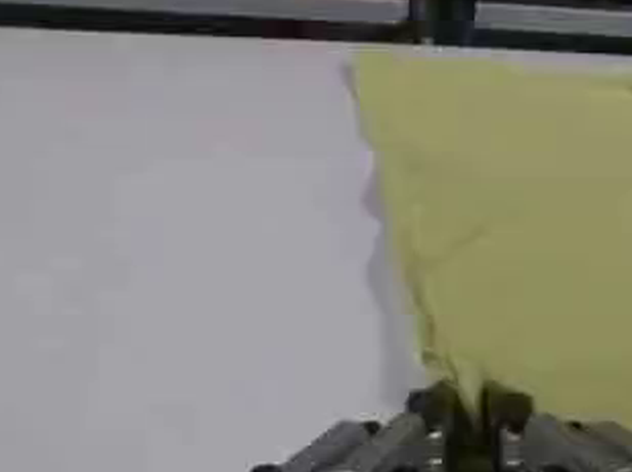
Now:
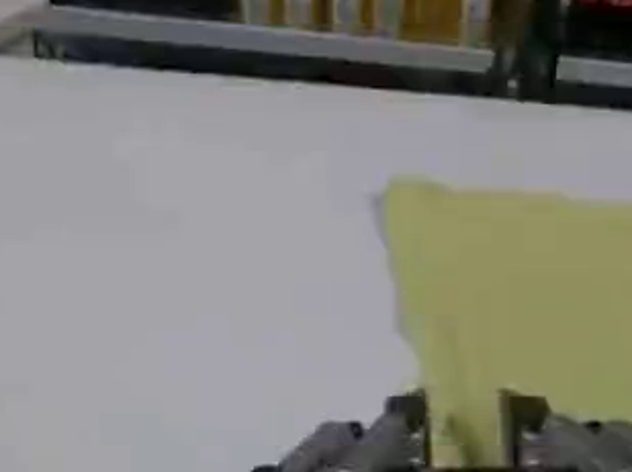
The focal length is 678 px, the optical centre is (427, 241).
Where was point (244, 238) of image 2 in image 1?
[18, 222]
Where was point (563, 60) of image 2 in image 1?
[482, 7]
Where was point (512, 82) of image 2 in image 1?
[426, 37]
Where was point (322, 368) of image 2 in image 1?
[69, 396]
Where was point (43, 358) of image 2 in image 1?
out of view
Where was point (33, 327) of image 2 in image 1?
out of view
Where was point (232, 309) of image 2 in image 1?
out of view
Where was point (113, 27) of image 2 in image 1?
out of view
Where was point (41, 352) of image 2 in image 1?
out of view
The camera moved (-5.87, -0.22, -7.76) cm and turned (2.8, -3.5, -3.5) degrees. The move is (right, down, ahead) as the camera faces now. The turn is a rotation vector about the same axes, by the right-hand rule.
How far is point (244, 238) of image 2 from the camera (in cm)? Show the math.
In image 1: (18, 222)
Lens distortion: small
With the camera's turn undone = (18, 222) rotated by (-2.8, 3.5, 3.5) degrees = (74, 232)
Shift in x = 74 - 244 = -170 px
Pixels from centre = 74 - 427 = -353 px
Depth = (focal length × move right - pixels from centre × move ahead) / shift = (678 × (-5.87) - (-353) × (-7.76)) / (-170) = (-3979.86 - 2739.28) / (-170) = -6719.14 / (-170) = 39.5 cm
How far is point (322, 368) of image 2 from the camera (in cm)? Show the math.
In image 1: (69, 396)
Lens distortion: small
With the camera's turn undone = (69, 396) rotated by (-2.8, 3.5, 3.5) degrees = (107, 405)
Shift in x = 107 - 322 = -215 px
Pixels from centre = 107 - 427 = -320 px
Depth = (focal length × move right - pixels from centre × move ahead) / shift = (678 × (-5.87) - (-320) × (-7.76)) / (-215) = (-3979.86 - 2483.2) / (-215) = -6463.06 / (-215) = 30.1 cm
